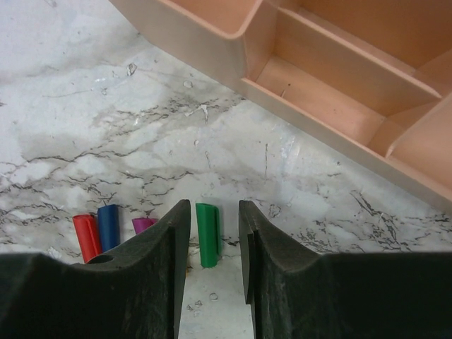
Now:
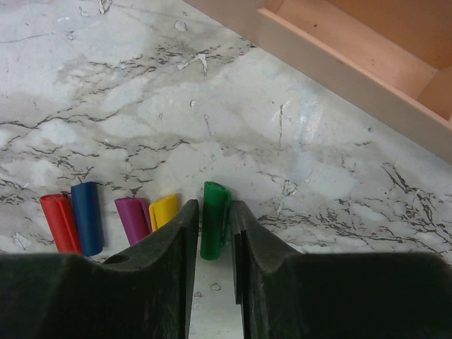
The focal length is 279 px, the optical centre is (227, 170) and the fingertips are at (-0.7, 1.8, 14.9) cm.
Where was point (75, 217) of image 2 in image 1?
[100, 233]
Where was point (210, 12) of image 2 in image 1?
[211, 74]
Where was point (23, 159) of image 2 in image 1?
[61, 186]
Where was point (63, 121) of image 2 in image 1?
[95, 156]
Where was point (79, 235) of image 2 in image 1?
[102, 249]
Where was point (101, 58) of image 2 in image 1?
[126, 108]
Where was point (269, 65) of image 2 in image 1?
[256, 113]
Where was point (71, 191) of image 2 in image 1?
[97, 211]
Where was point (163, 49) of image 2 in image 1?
[174, 101]
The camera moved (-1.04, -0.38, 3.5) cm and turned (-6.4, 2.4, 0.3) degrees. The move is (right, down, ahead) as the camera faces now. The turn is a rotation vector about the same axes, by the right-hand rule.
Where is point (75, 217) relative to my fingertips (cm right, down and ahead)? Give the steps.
Same point in image 1: (100, 233)
Lens distortion: small
With the camera's turn undone = (100, 233) rotated by (6.4, -2.4, -0.3) degrees = (88, 203)
Disparity in y = 203 - 217 = -14 px
Pixels from centre = 203 - 170 = 33 px
Depth = (focal length · move down - pixels from centre · move ahead) / disparity = (279 · (-0.38) - 33 · 3.5) / (-14) = (-106.02 - 115.5) / (-14) = -221.52 / (-14) = 15.8 cm
Right of the camera = (x - centre x) · depth / focal length = (75 - 227) · 15.8 / 279 = -8.6 cm
Down from the camera = (y - centre y) · depth / focal length = (217 - 170) · 15.8 / 279 = 2.7 cm
Offset = (right, down, depth) - fingertips = (-8.6, 2.7, 15.8) - (-0.7, 1.8, 14.9) = (-7.9, 0.9, 0.9) cm
If I closed now, would that point be between the fingertips? no
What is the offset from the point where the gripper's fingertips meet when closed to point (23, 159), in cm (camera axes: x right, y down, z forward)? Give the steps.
Same point in image 1: (61, 186)
Lens distortion: small
With the camera's turn undone = (61, 186) rotated by (6.4, -2.4, -0.3) degrees = (45, 156)
Disparity in x = 45 - 23 = 22 px
Pixels from centre = 45 - 227 = -182 px
Depth = (focal length · move right - pixels from centre · move ahead) / disparity = (279 · (-1.04) - (-182) · 3.5) / 22 = (-290.16 - (-637)) / 22 = 346.84 / 22 = 15.8 cm
Right of the camera = (x - centre x) · depth / focal length = (23 - 227) · 15.8 / 279 = -11.6 cm
Down from the camera = (y - centre y) · depth / focal length = (159 - 170) · 15.8 / 279 = -0.6 cm
Offset = (right, down, depth) - fingertips = (-11.6, -0.6, 15.8) - (-0.7, 1.8, 14.9) = (-10.9, -2.4, 0.9) cm
If I closed now, would that point be between the fingertips? no
